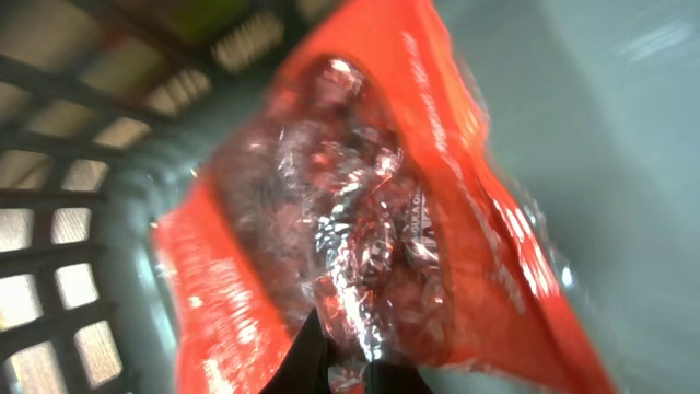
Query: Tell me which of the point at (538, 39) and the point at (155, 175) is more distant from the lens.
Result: The point at (155, 175).
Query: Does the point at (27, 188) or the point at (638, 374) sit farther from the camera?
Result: The point at (27, 188).
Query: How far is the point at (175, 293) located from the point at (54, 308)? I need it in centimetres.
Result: Approximately 4.5 centimetres.
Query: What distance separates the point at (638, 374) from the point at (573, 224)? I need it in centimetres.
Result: Approximately 4.7 centimetres.
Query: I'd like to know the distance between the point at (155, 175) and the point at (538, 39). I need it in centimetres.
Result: Approximately 16.1 centimetres.
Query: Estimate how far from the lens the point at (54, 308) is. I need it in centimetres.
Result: Approximately 14.4 centimetres.
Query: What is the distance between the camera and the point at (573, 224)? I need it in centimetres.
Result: Approximately 10.8 centimetres.
